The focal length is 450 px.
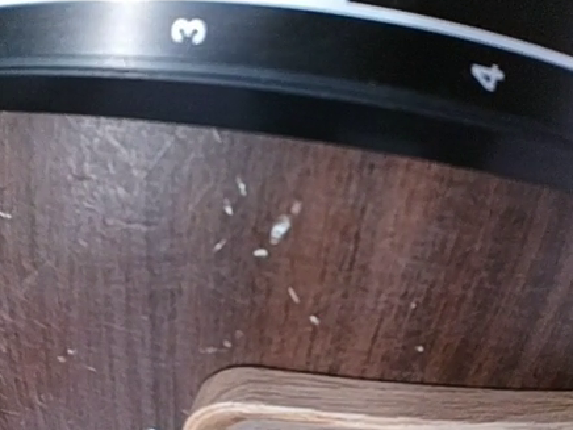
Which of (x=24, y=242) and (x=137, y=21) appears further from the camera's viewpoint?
(x=24, y=242)

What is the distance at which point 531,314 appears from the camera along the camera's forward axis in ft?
0.22

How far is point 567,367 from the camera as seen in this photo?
0.07 meters

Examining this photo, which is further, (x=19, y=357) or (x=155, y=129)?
(x=19, y=357)

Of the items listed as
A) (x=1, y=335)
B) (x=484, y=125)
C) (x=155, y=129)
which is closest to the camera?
(x=484, y=125)

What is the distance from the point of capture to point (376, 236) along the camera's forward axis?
6.7 cm

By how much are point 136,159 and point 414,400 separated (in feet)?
0.20

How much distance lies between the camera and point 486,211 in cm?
6.3

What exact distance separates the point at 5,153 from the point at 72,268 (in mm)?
25

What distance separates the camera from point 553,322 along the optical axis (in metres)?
0.07

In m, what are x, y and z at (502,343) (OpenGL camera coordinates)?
(0.038, -0.023, -0.071)

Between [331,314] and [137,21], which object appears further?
[331,314]

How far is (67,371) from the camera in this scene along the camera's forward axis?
8.7 centimetres

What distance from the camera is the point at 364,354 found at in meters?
0.07

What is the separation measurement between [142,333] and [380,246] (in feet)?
0.15

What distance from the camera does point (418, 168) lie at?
0.06m

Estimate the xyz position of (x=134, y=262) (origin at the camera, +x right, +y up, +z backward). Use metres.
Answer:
(-0.026, -0.008, -0.074)

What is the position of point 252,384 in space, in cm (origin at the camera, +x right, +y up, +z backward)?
(-0.6, -2.9, -7.4)

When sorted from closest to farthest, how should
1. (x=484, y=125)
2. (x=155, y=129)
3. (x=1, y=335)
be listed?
(x=484, y=125), (x=155, y=129), (x=1, y=335)

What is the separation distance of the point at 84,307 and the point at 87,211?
2.0 centimetres

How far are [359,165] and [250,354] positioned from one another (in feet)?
0.13

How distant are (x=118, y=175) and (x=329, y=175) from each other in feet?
0.11

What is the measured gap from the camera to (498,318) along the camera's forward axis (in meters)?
0.07
